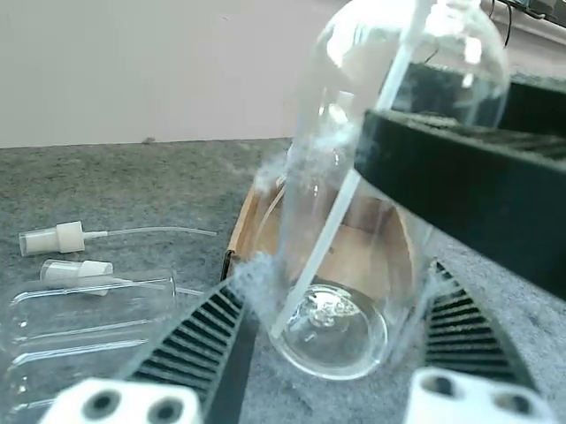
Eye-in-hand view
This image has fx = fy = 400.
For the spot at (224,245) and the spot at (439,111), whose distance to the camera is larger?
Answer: spot at (224,245)
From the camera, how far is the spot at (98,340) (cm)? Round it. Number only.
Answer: 25
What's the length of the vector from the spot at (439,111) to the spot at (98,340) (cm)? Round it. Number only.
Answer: 24
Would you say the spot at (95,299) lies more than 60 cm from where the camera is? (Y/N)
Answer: N
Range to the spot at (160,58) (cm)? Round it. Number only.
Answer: 45
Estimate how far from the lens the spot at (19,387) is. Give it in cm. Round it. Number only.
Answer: 21
